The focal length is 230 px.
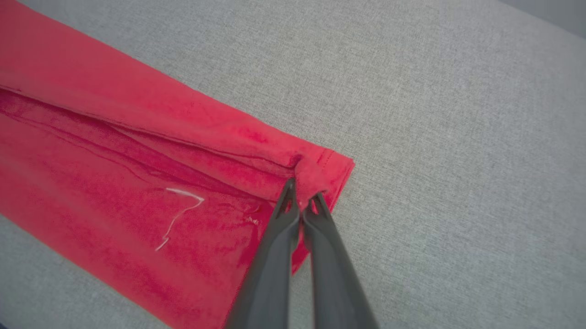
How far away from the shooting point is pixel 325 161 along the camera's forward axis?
0.503 ft

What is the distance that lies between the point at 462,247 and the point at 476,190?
1.75 inches

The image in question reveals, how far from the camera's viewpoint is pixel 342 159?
0.521 feet

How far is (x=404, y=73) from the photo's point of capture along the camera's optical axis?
0.189m

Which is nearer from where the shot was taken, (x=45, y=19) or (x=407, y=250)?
(x=407, y=250)

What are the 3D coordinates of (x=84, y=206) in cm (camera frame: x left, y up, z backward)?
(14.2, -2.9, -15.0)

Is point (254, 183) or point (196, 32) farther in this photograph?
point (196, 32)

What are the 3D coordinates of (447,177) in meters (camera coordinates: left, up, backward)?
(-0.115, -0.010, -0.165)

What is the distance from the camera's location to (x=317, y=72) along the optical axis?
0.185 m

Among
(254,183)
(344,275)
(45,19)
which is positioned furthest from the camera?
(45,19)

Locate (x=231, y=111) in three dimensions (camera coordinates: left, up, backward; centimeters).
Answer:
(4.4, 3.8, -16.4)

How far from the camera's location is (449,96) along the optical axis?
0.185 m

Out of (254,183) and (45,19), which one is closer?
(254,183)

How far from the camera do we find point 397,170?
6.48 inches

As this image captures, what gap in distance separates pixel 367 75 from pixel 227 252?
17.3 cm

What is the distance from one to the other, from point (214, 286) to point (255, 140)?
0.097 metres

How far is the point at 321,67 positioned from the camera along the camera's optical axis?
0.187 m

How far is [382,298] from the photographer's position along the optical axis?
14.4 cm

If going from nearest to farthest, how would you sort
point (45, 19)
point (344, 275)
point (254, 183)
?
point (344, 275) < point (254, 183) < point (45, 19)

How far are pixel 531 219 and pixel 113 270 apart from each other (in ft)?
0.971

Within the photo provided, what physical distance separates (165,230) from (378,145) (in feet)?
0.527

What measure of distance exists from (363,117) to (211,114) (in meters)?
0.114

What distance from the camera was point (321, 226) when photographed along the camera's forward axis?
7.7 cm
